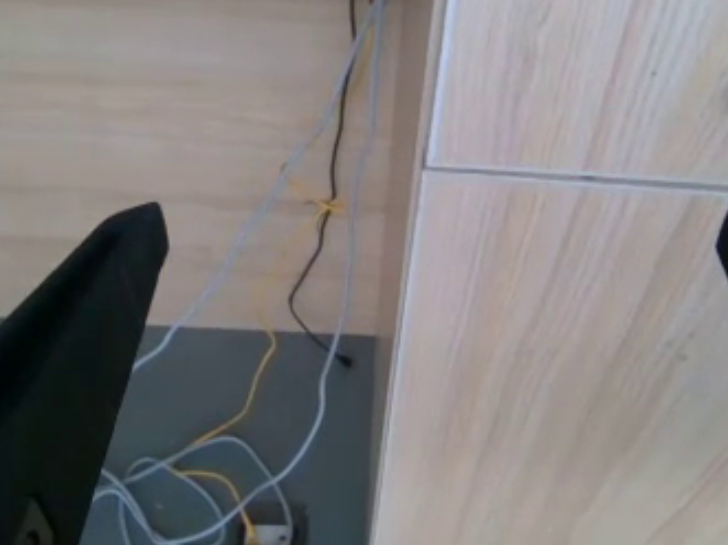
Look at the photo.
Operator: Quick one: depth of pixel (619, 214)?
Robot: about 41.1 cm
Operator: Quick one: depth of pixel (203, 506)?
Robot: about 117.6 cm
Operator: Quick one: depth of the cupboards at (638, 352)?
Robot: about 51.4 cm
